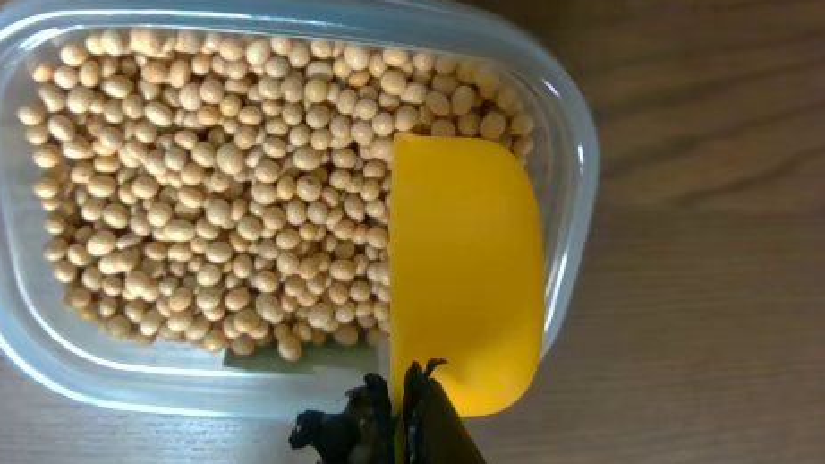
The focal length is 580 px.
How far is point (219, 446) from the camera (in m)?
0.27
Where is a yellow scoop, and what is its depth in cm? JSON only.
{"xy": [466, 244], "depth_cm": 11.4}
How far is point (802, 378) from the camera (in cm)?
28.0
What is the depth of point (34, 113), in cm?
14.8
